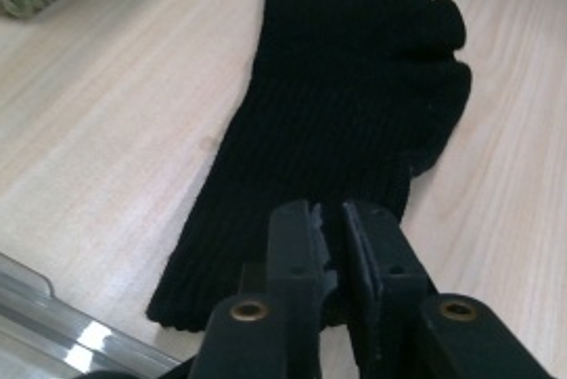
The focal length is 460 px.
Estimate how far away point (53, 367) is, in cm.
10.7
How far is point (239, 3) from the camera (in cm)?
18.6
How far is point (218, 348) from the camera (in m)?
0.061
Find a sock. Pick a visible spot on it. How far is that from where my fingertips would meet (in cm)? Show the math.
Where the fingertips would meet: at (324, 239), depth ≈ 11.4 cm
Sock: at (350, 109), depth ≈ 16.6 cm
Forward = object depth − fingertip depth = 16.6 − 11.4 = 5.2 cm
Right of the fingertips ≈ 1.4 cm
Down from the fingertips ≈ -4.4 cm
Straight-line distance = √(forward² + right² + down²) = √(5.2² + 1.4² + (-4.4)²) = 7.0 cm
